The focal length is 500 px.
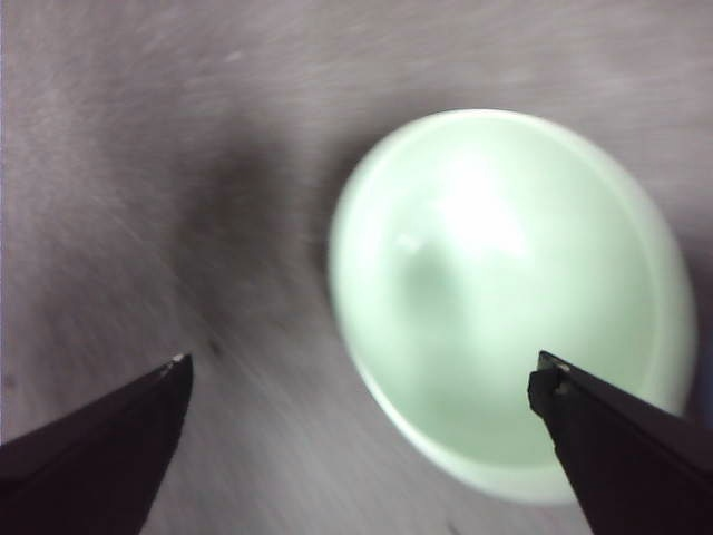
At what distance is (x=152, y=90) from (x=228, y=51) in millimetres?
43

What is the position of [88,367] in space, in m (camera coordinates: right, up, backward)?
(-0.109, -0.039, -0.201)

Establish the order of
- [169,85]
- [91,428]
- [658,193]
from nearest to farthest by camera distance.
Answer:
1. [91,428]
2. [169,85]
3. [658,193]

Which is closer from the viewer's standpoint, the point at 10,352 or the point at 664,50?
the point at 10,352

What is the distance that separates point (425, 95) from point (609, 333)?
150 mm

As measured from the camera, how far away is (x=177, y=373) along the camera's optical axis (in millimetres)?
119

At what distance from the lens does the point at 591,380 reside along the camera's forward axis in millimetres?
113

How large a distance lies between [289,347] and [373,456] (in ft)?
0.20

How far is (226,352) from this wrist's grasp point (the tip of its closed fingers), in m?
0.10

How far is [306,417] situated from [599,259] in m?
0.15

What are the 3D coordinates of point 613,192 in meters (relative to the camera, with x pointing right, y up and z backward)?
(0.106, 0.032, -0.217)

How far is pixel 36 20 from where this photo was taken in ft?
0.76

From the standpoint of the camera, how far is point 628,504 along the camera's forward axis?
0.312 feet

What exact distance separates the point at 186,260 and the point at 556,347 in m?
0.17

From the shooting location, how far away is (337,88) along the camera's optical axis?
0.26 m

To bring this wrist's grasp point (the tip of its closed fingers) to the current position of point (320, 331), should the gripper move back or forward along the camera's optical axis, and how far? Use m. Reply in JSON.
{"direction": "forward", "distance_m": 0.093}

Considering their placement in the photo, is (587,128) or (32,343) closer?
(32,343)

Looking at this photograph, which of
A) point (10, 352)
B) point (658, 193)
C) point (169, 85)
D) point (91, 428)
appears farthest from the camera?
point (658, 193)

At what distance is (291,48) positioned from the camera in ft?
0.85

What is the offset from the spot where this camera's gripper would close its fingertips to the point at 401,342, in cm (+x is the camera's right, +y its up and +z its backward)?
(1.7, -0.7, -9.5)

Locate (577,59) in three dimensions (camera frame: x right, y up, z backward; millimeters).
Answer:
(126, 124, -302)

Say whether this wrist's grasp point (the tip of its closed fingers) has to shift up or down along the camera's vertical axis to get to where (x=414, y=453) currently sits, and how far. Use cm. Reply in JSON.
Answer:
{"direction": "down", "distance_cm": 5.5}

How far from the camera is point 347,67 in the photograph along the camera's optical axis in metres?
0.26

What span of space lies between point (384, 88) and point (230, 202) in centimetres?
10.2

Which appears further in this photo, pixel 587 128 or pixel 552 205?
pixel 587 128

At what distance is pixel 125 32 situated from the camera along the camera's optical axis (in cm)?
24.1

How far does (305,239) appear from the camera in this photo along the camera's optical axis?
23.5cm
